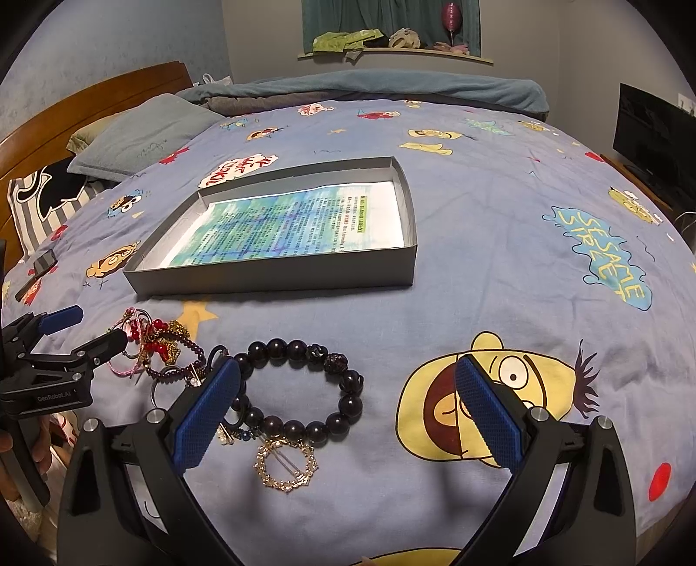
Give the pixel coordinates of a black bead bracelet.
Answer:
(299, 392)

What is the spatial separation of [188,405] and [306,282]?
0.14m

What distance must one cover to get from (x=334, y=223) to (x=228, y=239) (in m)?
0.12

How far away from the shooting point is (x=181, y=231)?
314mm

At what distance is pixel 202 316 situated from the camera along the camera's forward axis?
0.21m

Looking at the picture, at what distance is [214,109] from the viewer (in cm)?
101.5

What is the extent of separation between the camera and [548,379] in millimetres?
133

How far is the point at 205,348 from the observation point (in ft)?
0.63

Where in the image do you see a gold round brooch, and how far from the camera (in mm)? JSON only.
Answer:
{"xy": [286, 463], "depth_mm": 139}

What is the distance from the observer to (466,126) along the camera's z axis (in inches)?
22.17

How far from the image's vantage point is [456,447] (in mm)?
129

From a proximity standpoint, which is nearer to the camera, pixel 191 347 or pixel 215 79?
pixel 191 347

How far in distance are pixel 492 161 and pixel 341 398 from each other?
44.0cm

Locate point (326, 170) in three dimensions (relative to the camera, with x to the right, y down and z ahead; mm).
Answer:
(-23, -148, 321)

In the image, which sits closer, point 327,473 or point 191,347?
point 327,473

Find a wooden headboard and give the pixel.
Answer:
[88,100]

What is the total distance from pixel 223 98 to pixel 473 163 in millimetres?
1270

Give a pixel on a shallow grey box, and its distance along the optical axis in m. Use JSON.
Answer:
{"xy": [277, 274], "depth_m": 0.196}

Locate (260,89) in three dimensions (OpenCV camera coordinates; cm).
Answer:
(-39.9, -93.6, 97.9)

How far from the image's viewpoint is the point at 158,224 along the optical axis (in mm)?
358

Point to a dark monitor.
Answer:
[652, 129]

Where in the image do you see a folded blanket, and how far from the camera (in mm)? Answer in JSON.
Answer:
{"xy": [372, 89], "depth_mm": 931}
